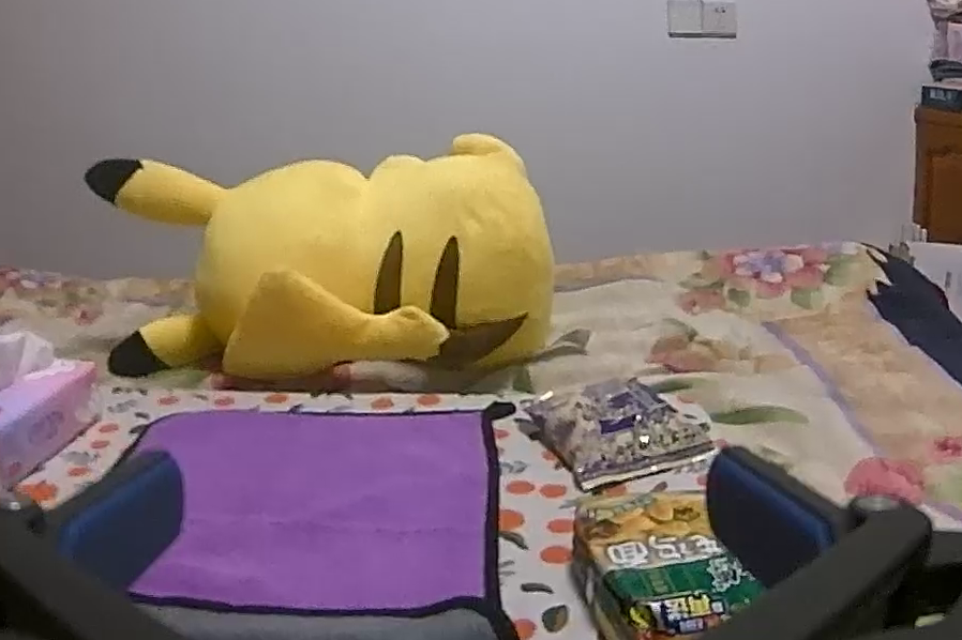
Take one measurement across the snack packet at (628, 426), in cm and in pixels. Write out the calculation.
Real span ≈ 11.1 cm
Edges: (549, 447), (682, 413)
Apparent span = √((682 − 549)² + (447 − 413)²) = 137 px
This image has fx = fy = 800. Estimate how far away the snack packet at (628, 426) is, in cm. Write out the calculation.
Depth = focal length × real span ÷ apparent span = 800 × 11.1 ÷ 137 = 64.8 cm
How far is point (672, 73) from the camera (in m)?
1.84
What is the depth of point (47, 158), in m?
1.97
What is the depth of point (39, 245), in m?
2.02
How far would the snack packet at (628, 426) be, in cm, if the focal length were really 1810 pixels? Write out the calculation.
Depth = focal length × real span ÷ apparent span = 1810 × 11.1 ÷ 137 = 146.6 cm
